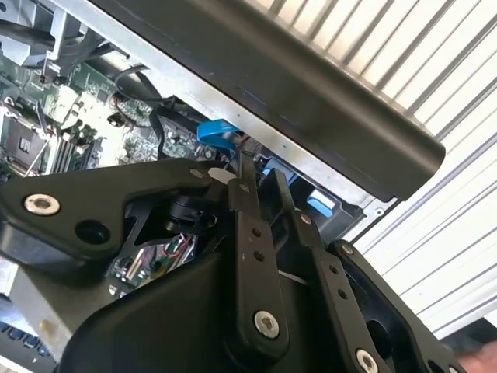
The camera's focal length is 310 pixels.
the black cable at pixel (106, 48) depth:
20.7 centimeters
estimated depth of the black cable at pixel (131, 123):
34.1 centimeters
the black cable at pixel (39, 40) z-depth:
23.2 centimeters
